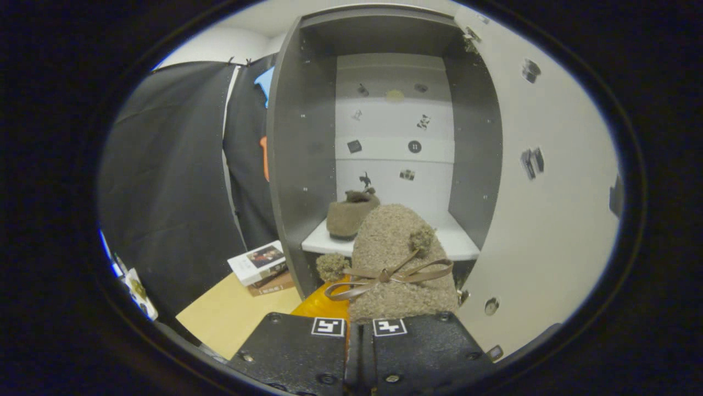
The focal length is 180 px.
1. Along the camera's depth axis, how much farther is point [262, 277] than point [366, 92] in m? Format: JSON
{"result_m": 0.074}
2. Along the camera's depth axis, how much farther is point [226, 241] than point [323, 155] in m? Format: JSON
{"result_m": 0.386}
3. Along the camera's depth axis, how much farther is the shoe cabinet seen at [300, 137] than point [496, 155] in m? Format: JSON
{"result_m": 0.085}
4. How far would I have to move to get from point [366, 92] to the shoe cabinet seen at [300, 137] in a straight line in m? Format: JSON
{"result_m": 0.306}
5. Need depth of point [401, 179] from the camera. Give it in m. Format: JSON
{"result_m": 0.503}
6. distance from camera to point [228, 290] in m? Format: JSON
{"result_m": 0.497}
